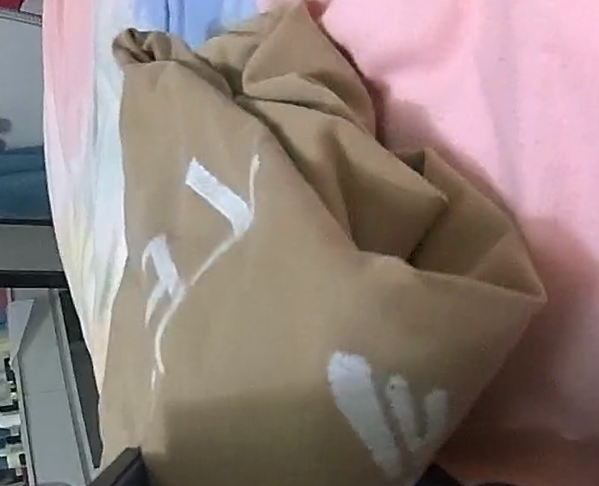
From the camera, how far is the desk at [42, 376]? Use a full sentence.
The scene depth at the desk at [42, 376] is 152.3 centimeters.

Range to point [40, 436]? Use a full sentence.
Looking through the camera, point [40, 436] is about 137.1 centimeters away.

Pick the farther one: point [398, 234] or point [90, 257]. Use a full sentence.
Between point [398, 234] and point [90, 257], the greater distance from the camera belongs to point [90, 257].

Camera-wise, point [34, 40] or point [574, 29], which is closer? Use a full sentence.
From the camera's viewpoint, the closer of point [34, 40] and point [574, 29] is point [574, 29].

